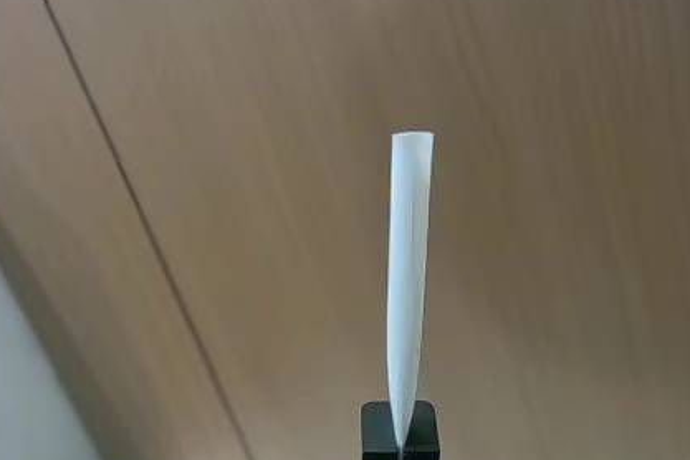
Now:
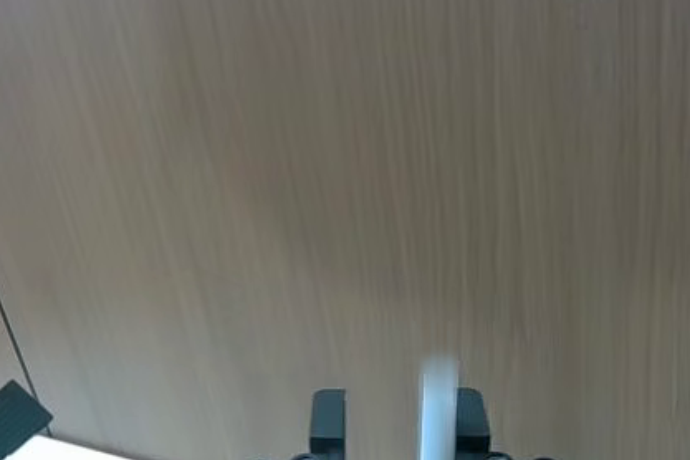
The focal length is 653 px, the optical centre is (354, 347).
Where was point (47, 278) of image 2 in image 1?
[261, 369]
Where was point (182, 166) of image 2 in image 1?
[383, 256]
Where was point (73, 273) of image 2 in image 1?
[285, 363]
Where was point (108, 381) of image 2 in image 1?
out of view
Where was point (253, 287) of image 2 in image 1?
[467, 364]
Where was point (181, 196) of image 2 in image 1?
[384, 284]
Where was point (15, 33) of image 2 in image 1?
[216, 157]
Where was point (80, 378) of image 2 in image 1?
[299, 457]
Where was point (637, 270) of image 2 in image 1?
out of view
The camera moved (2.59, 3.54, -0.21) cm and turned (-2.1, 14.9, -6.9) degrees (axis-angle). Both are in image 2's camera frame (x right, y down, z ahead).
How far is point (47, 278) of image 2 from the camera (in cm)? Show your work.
In image 1: (261, 369)
Lens distortion: small
With the camera's turn undone = (261, 369) rotated by (2.1, -14.9, 6.9) degrees = (77, 323)
Shift in y = 323 − 278 = 45 px
Pixels from centre = 323 − 347 = -24 px
Depth = (focal length × move down − pixels from centre × move ahead) ÷ shift = (653 × 3.54 − (-24) × (-0.21)) ÷ 45 = (2311.62 − 5.04) ÷ 45 = 2306.58 ÷ 45 = 51.3 cm
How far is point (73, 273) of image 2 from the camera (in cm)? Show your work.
In image 1: (285, 363)
Lens distortion: small
With the camera's turn undone = (285, 363) rotated by (2.1, -14.9, 6.9) degrees = (105, 320)
Shift in y = 320 − 273 = 47 px
Pixels from centre = 320 − 347 = -27 px
Depth = (focal length × move down − pixels from centre × move ahead) ÷ shift = (653 × 3.54 − (-27) × (-0.21)) ÷ 47 = (2311.62 − 5.67) ÷ 47 = 2305.95 ÷ 47 = 49.1 cm
